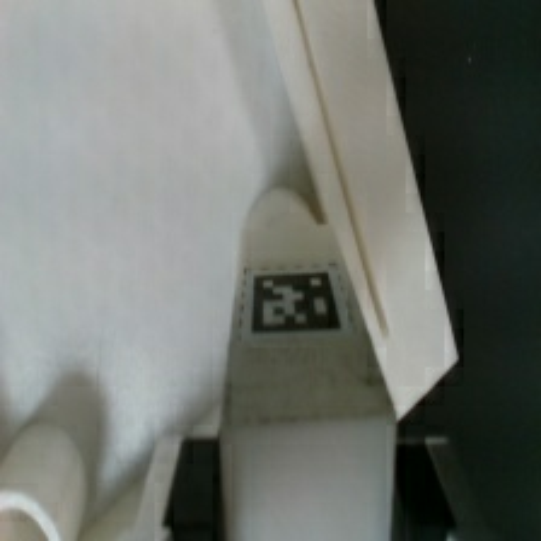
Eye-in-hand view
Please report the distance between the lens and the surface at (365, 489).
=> The camera is 6.5 cm from the surface at (365, 489).
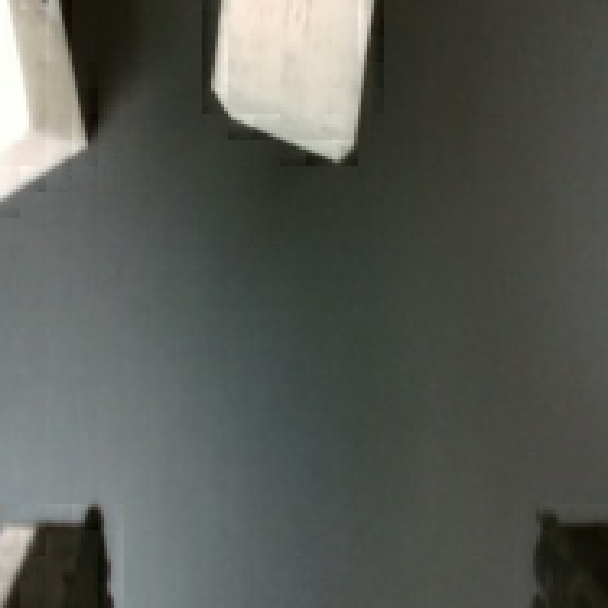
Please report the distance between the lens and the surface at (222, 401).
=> The camera is 13.9 cm from the surface at (222, 401).
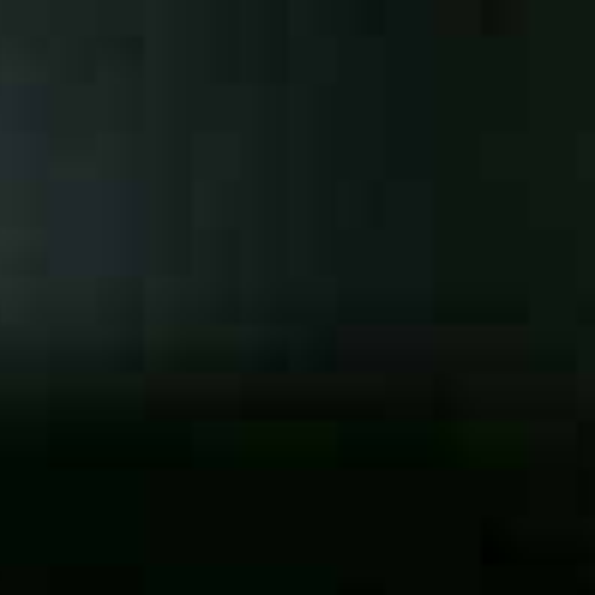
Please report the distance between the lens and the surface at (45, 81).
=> The camera is 13.2 cm from the surface at (45, 81).
